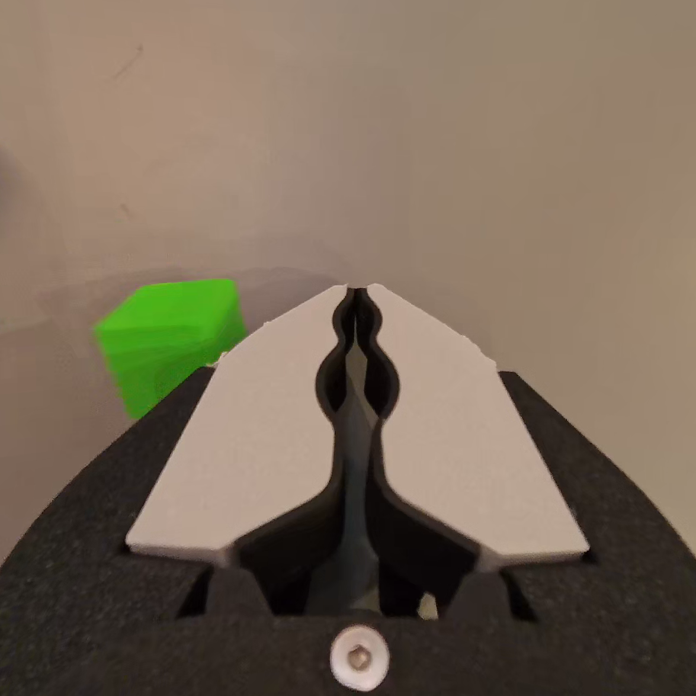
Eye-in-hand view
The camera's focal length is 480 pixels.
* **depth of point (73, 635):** 0.056 m.
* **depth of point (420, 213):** 0.159 m.
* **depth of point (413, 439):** 0.080 m.
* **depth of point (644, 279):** 0.163 m.
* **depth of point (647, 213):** 0.168 m.
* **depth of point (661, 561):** 0.063 m.
